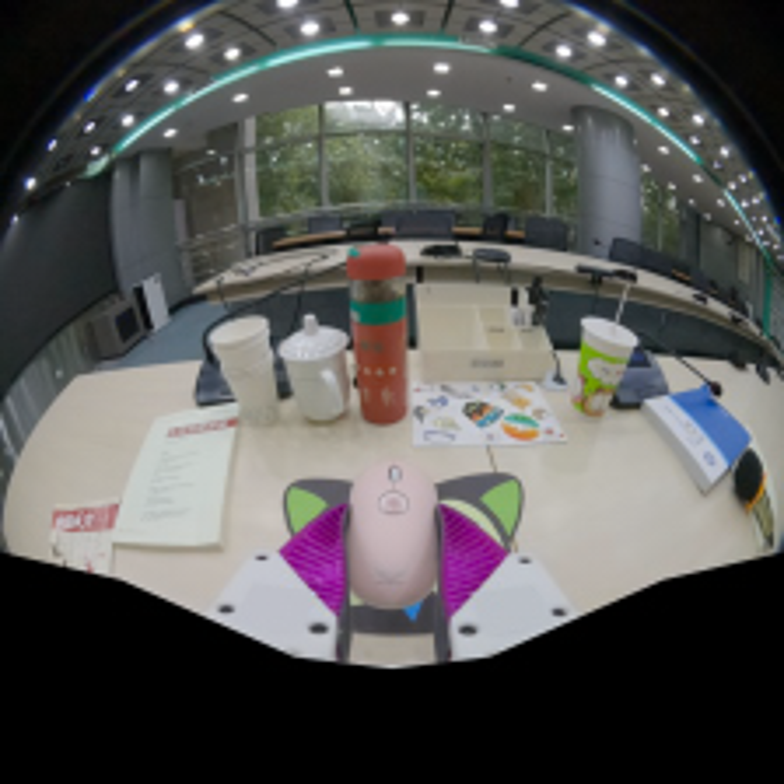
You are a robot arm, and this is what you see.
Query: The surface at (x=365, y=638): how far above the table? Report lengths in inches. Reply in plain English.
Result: Its height is 0.0 inches.
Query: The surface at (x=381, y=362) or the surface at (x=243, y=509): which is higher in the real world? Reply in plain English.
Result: The surface at (x=381, y=362) is higher.
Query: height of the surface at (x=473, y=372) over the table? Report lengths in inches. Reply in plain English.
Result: It's 0.7 inches up.
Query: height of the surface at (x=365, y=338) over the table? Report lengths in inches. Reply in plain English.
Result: Its height is 4.8 inches.
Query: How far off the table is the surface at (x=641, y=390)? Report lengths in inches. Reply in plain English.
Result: It's 1.0 inches up.
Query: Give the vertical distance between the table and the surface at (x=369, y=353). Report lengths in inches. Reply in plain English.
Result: Its height is 4.1 inches.
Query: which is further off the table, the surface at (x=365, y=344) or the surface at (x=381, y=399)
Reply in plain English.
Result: It's the surface at (x=365, y=344).
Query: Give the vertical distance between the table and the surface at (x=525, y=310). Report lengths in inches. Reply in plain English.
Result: It's 3.9 inches up.
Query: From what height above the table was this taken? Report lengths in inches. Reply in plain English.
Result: It's 10.3 inches up.
